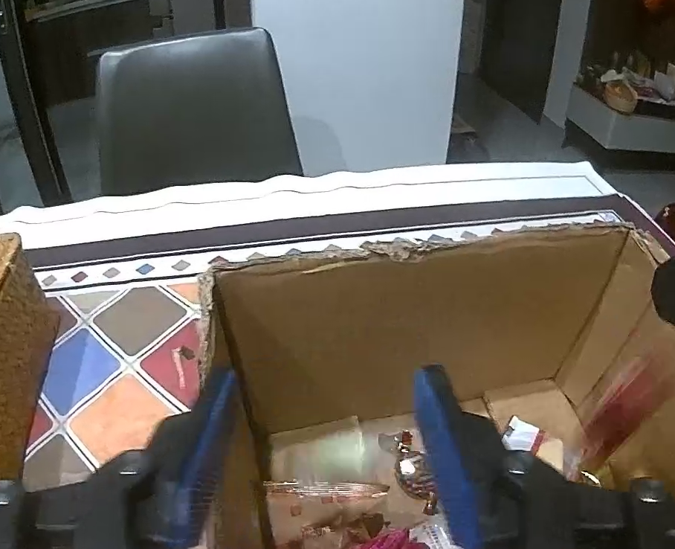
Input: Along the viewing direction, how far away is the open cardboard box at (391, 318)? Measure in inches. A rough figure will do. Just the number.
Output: 9
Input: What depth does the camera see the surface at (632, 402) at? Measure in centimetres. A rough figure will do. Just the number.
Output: 23
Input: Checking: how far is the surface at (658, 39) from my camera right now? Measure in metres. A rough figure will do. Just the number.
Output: 1.85
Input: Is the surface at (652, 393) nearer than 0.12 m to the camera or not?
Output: no
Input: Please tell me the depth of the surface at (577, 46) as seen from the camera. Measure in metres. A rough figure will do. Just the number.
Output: 2.01
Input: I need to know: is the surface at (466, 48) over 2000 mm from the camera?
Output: yes
